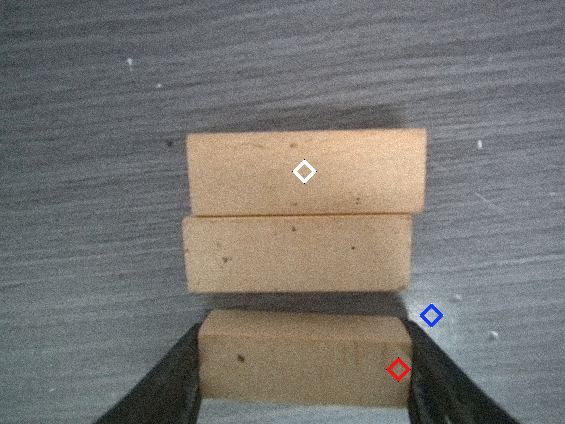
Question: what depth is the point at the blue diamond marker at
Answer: 3.6 inches

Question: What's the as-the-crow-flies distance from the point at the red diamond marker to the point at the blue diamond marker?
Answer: 1.1 inches

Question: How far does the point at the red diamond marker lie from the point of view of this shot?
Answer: 3.0 inches

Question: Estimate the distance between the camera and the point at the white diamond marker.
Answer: 2.8 inches

